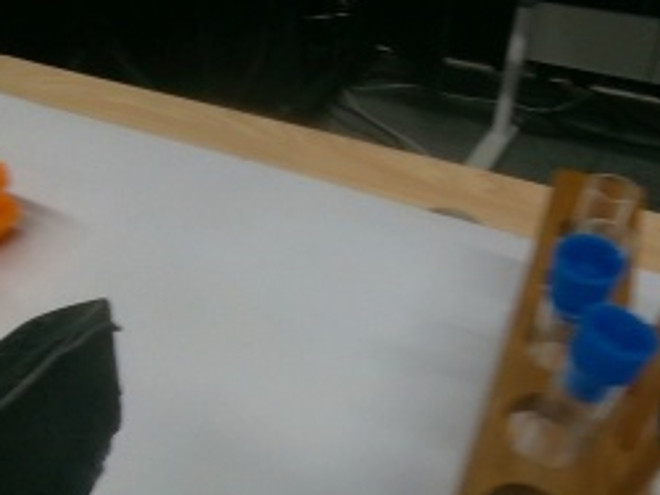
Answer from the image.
How long is the blue cap at (616, 343) in actual size? Reply in plain English.
23 mm end to end.
What's the distance from my viewpoint to the blue cap at (616, 343)? Reply in plain English.
127 mm or so.
Estimate the blue cap at (616, 343)'s real width, not how big it looks in the image. Reply in plain English.
roughly 14 mm
